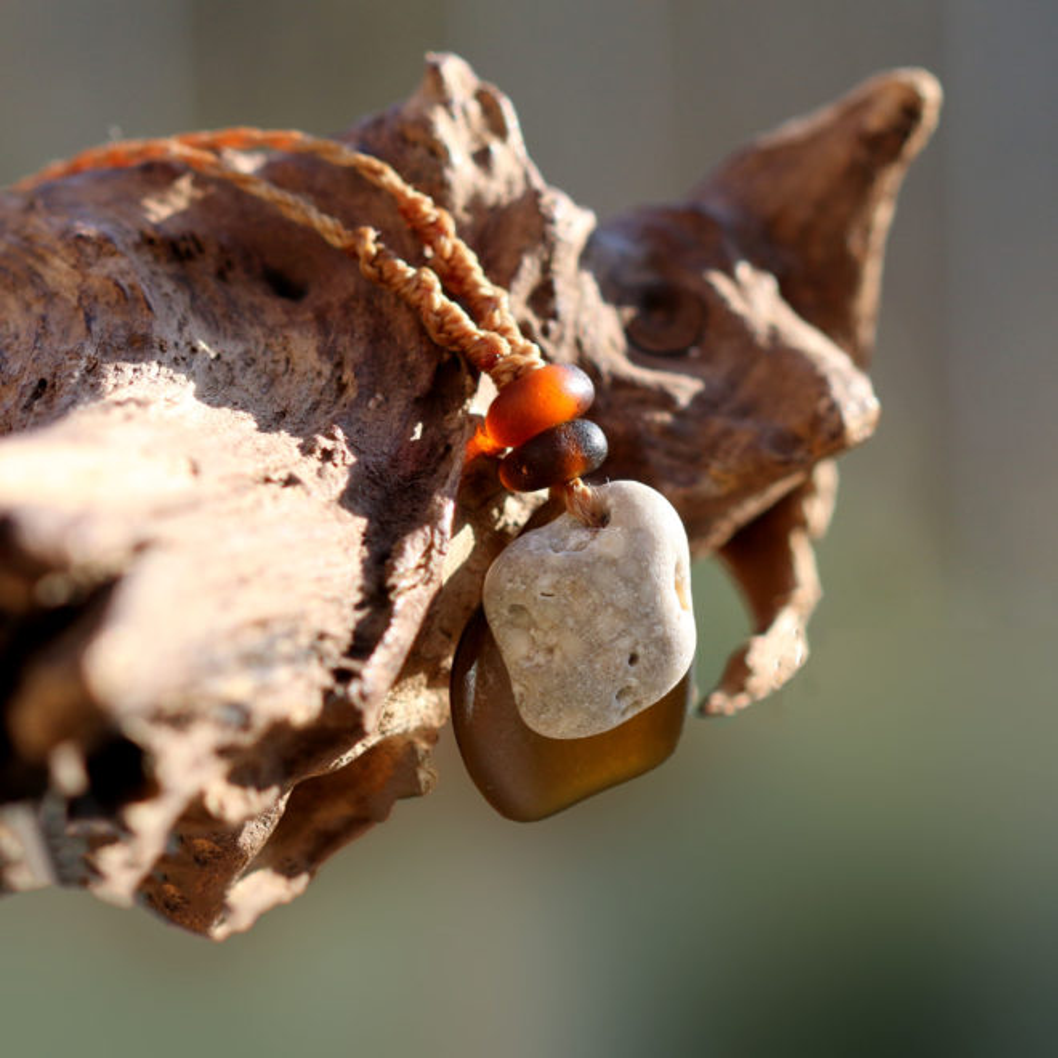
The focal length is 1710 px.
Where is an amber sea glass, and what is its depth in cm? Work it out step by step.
Location: (534, 755)
Edges: (454, 714), (656, 765)
Apparent size = sqrt((656 - 454)^2 + (765 - 714)^2) = 208 px
Physical size: about 1.9 cm
Depth = focal length * physical size / apparent size = 1710 * 1.9 / 208 = 15.6 cm
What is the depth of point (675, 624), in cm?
15.0
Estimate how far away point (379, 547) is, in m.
0.147
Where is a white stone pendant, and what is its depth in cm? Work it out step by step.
Location: (595, 613)
Edges: (544, 734), (643, 484)
Apparent size = sqrt((643 - 544)^2 + (734 - 484)^2) = 269 px
Physical size: about 2.4 cm
Depth = focal length * physical size / apparent size = 1710 * 2.4 / 269 = 15.3 cm
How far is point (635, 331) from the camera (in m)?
0.192
